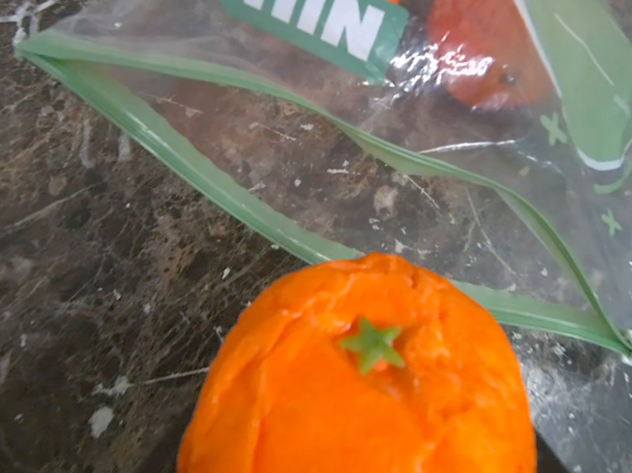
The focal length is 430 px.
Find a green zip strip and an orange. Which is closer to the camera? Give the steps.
Green zip strip: pixel (299, 240), depth ≈ 19.9 cm
Orange: pixel (337, 466), depth ≈ 5.8 cm
Comparison: 5.8 < 19.9
Answer: orange
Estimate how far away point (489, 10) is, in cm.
18.1
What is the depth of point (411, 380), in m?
0.065
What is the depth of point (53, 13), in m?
0.225
